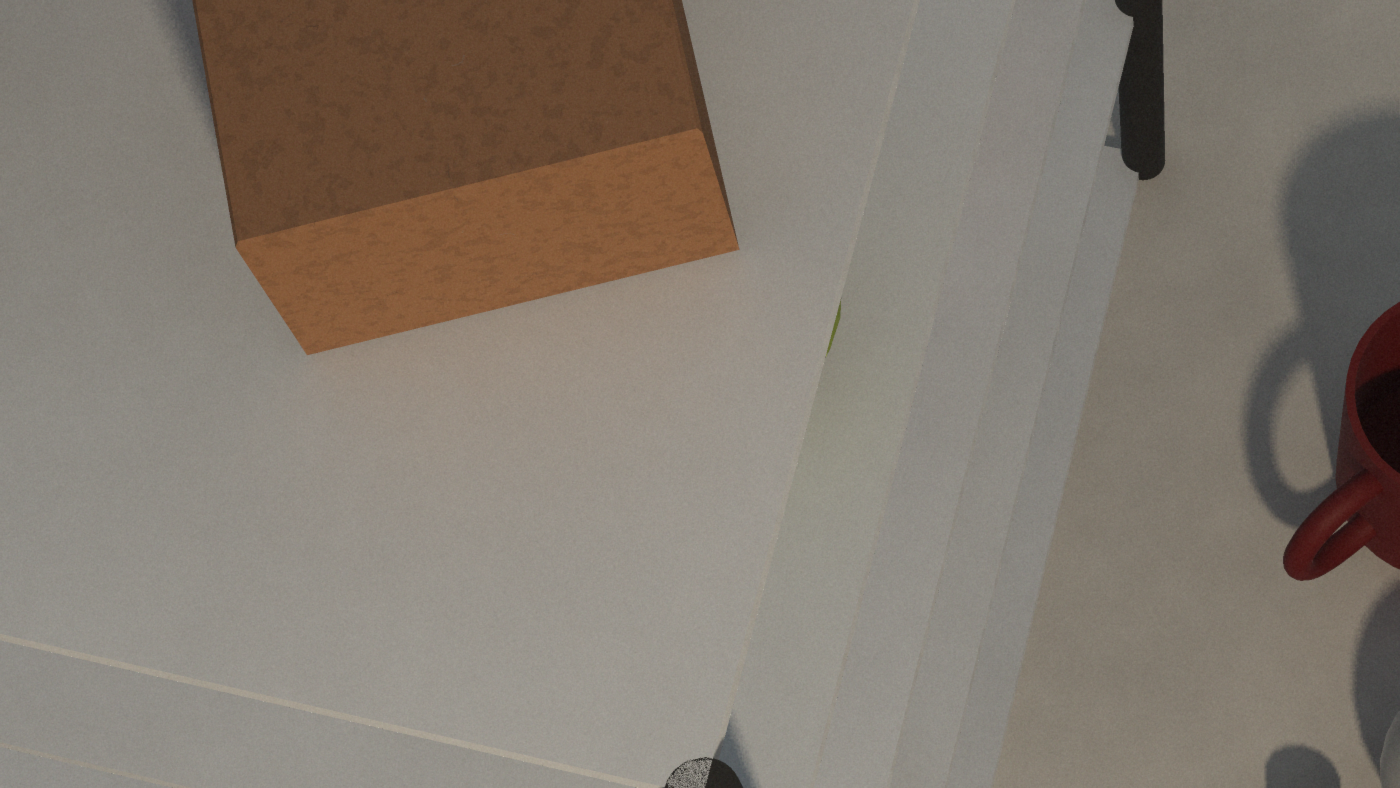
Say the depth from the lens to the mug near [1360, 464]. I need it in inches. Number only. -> 46.8
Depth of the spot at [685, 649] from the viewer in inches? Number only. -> 28.3
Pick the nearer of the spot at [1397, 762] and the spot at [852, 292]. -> spot at [852, 292]
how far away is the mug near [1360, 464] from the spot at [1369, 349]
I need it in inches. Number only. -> 1.5
